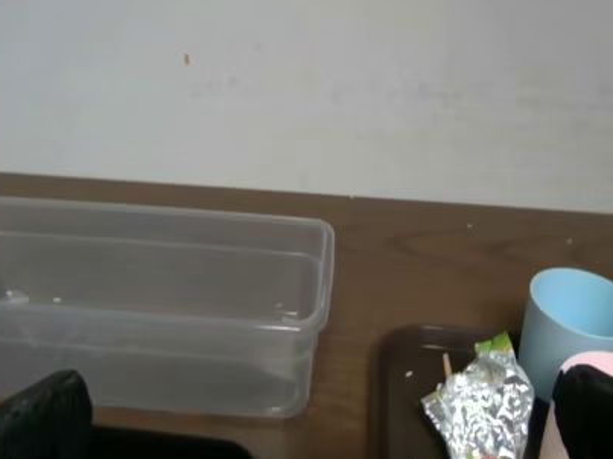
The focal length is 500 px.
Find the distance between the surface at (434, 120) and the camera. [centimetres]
58.5cm.
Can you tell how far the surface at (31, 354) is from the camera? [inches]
13.4in.
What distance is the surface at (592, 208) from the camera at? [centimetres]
62.6cm.
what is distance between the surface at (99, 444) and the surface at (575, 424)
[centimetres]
29.9cm.
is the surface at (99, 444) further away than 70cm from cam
No.
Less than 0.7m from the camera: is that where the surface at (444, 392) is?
Yes.
